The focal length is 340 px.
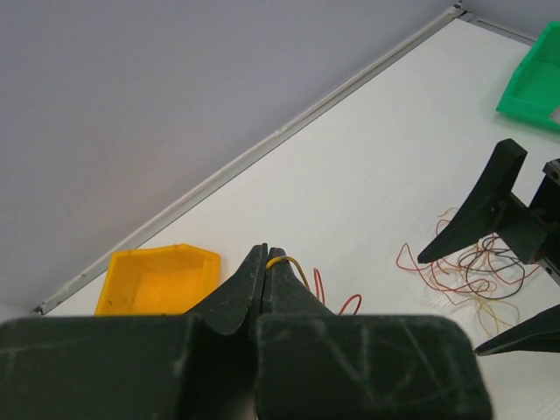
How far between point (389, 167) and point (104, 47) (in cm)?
49.1

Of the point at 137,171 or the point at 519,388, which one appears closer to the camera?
the point at 519,388

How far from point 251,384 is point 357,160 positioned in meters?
0.624

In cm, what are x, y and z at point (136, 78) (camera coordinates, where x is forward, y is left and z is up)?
(51.5, 22.2, 20.7)

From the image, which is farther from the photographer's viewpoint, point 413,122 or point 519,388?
point 413,122

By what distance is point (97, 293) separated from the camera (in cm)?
64.9

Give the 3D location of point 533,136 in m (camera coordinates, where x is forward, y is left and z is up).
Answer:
(0.586, -0.434, 0.137)

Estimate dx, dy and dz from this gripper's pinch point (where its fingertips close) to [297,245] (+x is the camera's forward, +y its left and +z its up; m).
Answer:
(0.445, -0.031, -0.037)

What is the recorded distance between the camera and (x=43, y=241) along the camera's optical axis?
605 millimetres

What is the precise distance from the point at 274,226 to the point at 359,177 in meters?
0.181

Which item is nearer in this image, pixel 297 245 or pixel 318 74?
pixel 297 245

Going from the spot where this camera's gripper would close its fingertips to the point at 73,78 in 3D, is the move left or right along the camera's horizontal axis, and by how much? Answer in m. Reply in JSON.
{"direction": "left", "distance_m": 0.283}

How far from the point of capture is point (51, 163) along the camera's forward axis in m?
0.526

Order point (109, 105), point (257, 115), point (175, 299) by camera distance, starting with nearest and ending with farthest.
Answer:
point (109, 105) < point (175, 299) < point (257, 115)

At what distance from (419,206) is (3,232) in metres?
0.688

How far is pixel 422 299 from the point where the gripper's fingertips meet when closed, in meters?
0.421

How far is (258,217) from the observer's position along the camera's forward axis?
644 millimetres

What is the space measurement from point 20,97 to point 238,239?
37.9cm

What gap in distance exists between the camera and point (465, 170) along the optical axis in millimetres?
586

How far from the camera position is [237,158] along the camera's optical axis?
73.6cm

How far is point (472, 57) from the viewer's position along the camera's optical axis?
71.5 centimetres

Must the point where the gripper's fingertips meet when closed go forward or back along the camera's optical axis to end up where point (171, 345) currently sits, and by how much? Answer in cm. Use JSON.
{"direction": "back", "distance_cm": 11.7}

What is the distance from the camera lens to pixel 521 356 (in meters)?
0.435

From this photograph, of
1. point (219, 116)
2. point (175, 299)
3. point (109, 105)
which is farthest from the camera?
point (219, 116)

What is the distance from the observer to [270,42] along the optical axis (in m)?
0.606

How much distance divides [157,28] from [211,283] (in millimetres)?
392

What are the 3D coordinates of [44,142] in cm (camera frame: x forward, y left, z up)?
(50.0, 35.2, 10.7)
